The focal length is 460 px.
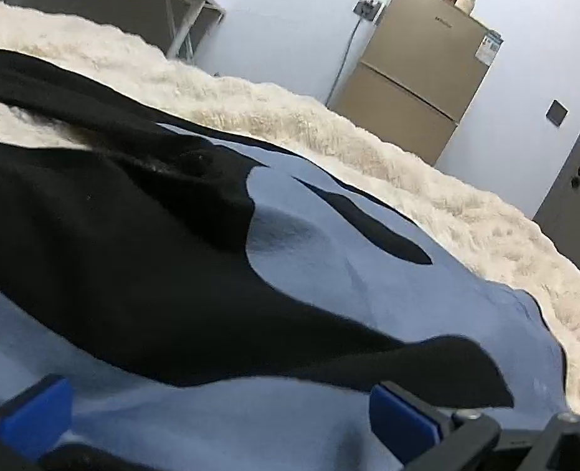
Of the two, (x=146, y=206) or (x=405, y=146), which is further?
(x=405, y=146)

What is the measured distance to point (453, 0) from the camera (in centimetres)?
130.9

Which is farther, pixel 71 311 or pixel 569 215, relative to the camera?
pixel 569 215

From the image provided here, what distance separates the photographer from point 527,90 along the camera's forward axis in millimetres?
1745

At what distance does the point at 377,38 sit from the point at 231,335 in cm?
137.2

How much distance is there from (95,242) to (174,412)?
0.066 metres

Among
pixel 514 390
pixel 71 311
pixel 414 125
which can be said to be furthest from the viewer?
pixel 414 125

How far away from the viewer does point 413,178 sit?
79.6cm

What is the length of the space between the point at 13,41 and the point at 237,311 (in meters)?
0.504

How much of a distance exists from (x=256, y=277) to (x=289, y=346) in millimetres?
35

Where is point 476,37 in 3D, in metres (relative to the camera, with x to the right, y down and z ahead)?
(0.600, -0.625, 1.289)

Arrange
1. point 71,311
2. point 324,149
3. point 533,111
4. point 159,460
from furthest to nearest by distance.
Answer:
point 533,111 → point 324,149 → point 71,311 → point 159,460

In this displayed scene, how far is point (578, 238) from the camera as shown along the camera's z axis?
1939 mm

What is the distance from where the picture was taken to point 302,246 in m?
0.221

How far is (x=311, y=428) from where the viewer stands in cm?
14.1

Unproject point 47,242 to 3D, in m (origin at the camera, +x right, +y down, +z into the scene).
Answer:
(-0.081, 0.001, 0.141)

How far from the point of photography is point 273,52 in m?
1.689

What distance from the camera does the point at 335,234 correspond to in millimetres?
265

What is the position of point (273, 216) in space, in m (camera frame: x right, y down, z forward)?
(-0.007, -0.009, 0.217)

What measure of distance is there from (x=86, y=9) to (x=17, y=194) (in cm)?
183.8

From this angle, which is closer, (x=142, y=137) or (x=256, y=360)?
(x=256, y=360)

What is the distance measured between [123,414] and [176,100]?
1.440ft

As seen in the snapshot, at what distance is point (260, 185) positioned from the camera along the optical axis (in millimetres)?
236
